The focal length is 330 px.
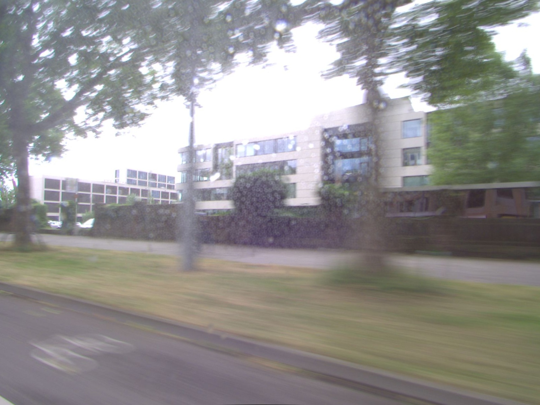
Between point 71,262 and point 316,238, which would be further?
point 316,238

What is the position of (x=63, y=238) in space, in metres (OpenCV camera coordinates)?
(-14.05, 2.38, 22.09)

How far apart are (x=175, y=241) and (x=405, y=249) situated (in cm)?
1328

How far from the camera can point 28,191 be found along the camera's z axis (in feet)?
43.8

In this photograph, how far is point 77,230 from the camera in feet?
84.9

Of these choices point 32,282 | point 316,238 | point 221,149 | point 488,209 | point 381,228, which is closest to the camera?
point 381,228

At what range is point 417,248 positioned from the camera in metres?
13.7

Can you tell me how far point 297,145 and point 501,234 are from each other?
1735 inches

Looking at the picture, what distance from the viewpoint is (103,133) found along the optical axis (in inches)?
863

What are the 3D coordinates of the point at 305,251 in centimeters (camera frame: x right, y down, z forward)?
(158, 211, 1479)

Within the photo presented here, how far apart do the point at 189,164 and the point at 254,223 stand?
914 cm

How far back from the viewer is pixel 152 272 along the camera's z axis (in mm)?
8301

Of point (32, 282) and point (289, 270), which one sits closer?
point (32, 282)

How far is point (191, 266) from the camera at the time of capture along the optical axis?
347 inches

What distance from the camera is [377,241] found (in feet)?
20.4

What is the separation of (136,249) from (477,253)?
14322 mm

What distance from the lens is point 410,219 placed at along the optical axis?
45.9 feet

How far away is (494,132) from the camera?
2576 centimetres

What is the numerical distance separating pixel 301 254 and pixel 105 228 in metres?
17.6

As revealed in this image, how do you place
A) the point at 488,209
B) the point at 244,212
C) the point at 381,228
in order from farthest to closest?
the point at 244,212
the point at 488,209
the point at 381,228

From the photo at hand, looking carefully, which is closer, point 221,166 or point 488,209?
point 488,209

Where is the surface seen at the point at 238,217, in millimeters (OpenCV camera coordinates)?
(-1807, 804, 18489)

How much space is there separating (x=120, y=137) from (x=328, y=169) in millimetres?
39274
